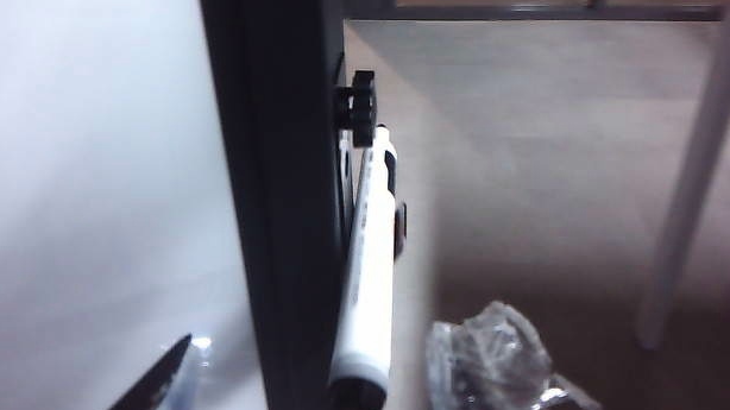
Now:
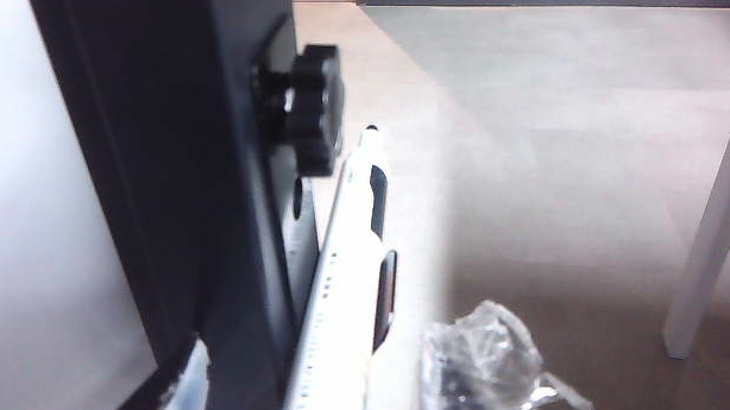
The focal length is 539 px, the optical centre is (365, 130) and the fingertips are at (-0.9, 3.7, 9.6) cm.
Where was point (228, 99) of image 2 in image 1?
[327, 98]
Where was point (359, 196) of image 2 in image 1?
[378, 169]
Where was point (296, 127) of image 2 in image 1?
[356, 117]
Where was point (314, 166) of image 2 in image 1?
[367, 139]
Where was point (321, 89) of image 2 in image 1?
[369, 97]
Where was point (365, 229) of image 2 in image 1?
[384, 189]
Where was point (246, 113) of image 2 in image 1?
[331, 108]
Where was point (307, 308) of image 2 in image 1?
[351, 236]
